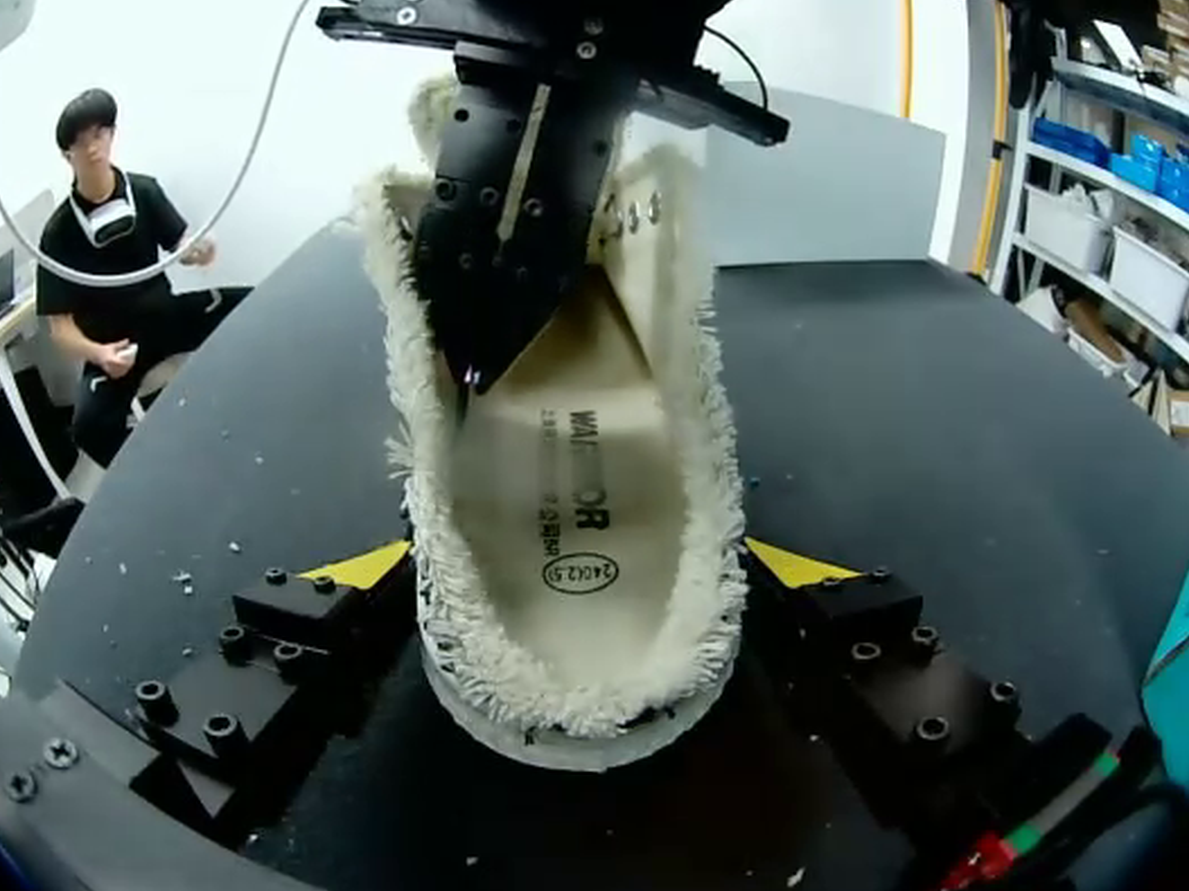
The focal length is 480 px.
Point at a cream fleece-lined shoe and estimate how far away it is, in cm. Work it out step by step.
Pixel: (621, 592)
Edges: (406, 484), (732, 435)
Apparent span = sqrt((732 - 406)**2 + (484 - 435)**2) = 330 px
Physical span ~ 6.9 cm
Distance = focal length * physical span / apparent span = 480 * 6.9 / 330 = 10.0 cm
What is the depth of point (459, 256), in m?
0.117
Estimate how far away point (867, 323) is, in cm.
26.5
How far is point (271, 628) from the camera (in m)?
0.063
